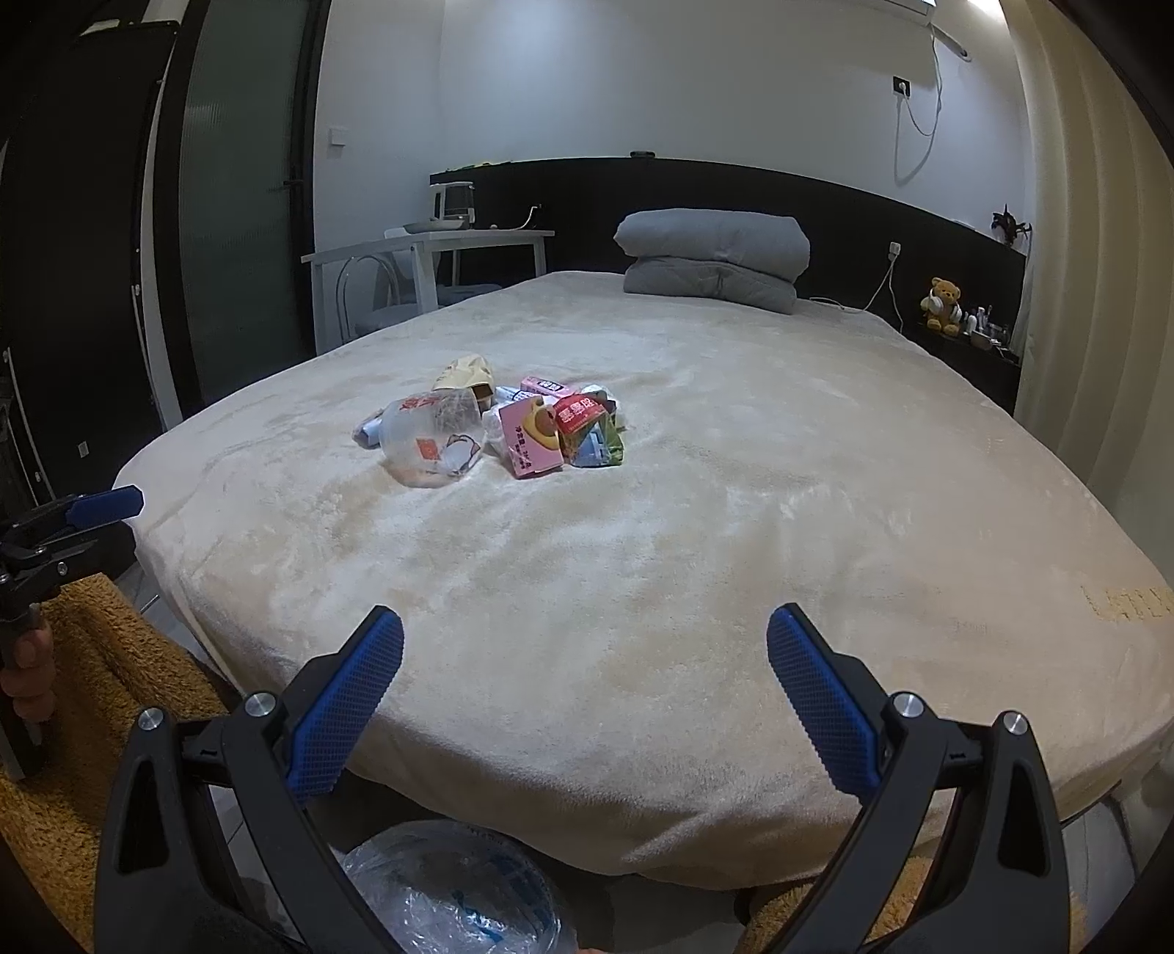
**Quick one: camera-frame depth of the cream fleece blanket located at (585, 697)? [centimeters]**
22 cm or so.

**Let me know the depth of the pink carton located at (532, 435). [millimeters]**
I'd estimate 366 mm.

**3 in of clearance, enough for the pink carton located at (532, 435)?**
yes

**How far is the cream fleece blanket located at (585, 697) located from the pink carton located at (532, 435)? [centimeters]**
Estimated: 22 cm.

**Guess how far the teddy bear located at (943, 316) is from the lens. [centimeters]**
Close to 138 cm.

